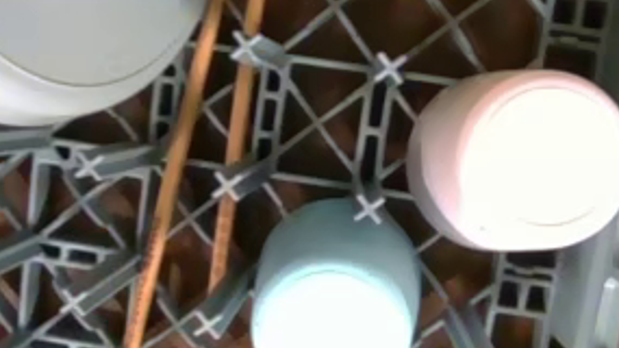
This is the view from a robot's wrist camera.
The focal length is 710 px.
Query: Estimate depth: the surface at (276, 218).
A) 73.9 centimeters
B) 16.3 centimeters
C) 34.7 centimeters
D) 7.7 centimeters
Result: C)
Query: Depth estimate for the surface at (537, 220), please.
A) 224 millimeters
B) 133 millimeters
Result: A)
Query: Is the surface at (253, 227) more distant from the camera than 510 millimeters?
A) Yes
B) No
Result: B)
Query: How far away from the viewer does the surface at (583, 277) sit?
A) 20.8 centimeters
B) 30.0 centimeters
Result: B)
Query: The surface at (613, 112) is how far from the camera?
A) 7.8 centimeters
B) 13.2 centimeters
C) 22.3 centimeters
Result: C)
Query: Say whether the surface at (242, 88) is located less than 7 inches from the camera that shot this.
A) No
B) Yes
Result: A)
